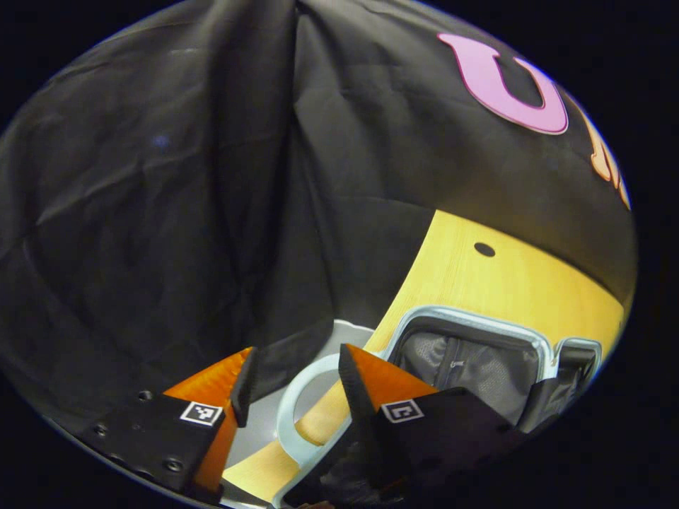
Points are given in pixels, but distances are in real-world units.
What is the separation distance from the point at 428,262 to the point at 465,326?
169 mm

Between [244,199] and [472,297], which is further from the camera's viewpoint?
[244,199]

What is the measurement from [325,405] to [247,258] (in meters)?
0.458

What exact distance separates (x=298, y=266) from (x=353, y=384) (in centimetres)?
56.4

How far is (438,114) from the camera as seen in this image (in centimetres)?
33.1

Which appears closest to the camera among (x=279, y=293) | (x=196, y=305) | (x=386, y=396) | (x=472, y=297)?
(x=386, y=396)

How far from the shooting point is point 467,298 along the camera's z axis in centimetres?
32.6

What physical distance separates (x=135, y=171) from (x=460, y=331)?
62.2 cm

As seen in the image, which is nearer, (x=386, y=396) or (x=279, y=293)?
(x=386, y=396)

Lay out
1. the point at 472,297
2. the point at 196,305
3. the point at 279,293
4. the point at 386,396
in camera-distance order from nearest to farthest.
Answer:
the point at 386,396
the point at 472,297
the point at 196,305
the point at 279,293

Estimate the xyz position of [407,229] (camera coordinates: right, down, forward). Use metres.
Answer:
(0.173, -0.070, 0.549)

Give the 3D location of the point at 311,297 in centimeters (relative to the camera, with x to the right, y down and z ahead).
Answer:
(-8.7, 15.7, 71.1)

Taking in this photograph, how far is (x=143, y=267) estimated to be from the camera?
0.339 metres

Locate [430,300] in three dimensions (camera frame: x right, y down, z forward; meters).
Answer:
(0.142, 0.077, 0.323)

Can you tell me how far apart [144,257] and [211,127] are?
348 millimetres

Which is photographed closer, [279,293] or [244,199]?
[244,199]

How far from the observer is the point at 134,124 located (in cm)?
22.7

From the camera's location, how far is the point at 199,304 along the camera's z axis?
0.451 meters

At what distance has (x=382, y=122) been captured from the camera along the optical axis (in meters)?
0.399

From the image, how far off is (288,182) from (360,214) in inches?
8.45

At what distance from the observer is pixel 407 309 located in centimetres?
30.7

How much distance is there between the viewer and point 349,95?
38.0 cm

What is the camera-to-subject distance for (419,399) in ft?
0.234
